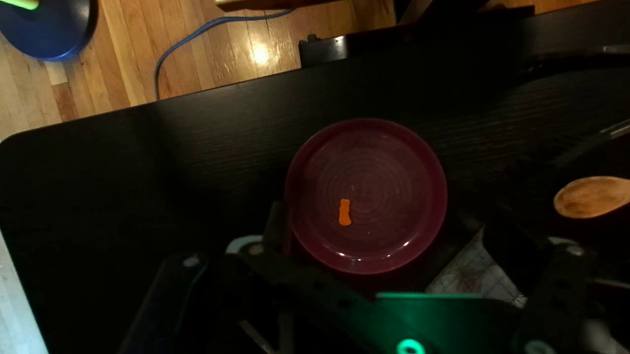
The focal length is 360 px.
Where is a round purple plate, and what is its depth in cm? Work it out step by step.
Location: (414, 162)
Endpoints: (354, 119), (378, 274)
Size in pixels = sqrt((378 - 354)^2 + (274 - 119)^2) = 157 px
Physical size ≈ 18.2 cm
Depth = focal length * physical size / size in pixels = 360 * 18.2 / 157 = 41.7 cm
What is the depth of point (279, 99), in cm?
42.1
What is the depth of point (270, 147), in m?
0.433
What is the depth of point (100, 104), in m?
1.273
